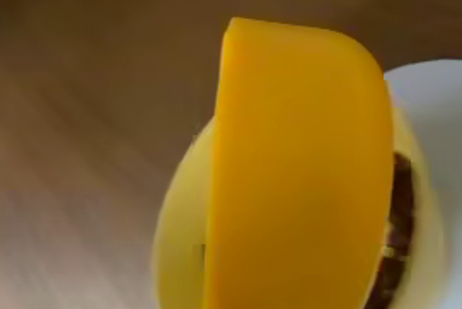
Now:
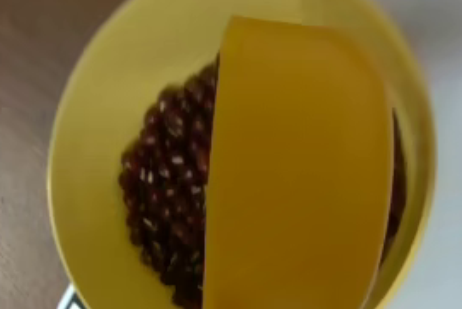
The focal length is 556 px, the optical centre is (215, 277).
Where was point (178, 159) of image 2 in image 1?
hidden
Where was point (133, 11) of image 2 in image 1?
[203, 136]
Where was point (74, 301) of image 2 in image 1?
out of view
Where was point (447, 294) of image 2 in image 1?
out of view
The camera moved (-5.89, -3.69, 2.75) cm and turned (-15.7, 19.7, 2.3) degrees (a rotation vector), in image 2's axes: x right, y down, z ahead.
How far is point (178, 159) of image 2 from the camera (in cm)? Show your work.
Same point in image 1: hidden, so can't triangulate
Depth ~ 19.7 cm
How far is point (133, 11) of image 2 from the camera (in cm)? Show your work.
Same point in image 1: (203, 136)
Lens distortion: small
Without the rotation = (203, 136) rotated by (15.7, -19.7, -2.3) degrees = (-24, -59)
Disparity in x = -24 - 133 = -157 px
Pixels from centre = -24 - 215 = -239 px
Depth = (focal length * move right - pixels from centre * move ahead) / disparity = (556 * (-5.89) - (-239) * 2.75) / (-157) = (-3274.84 - (-657.25)) / (-157) = -2617.59 / (-157) = 16.7 cm
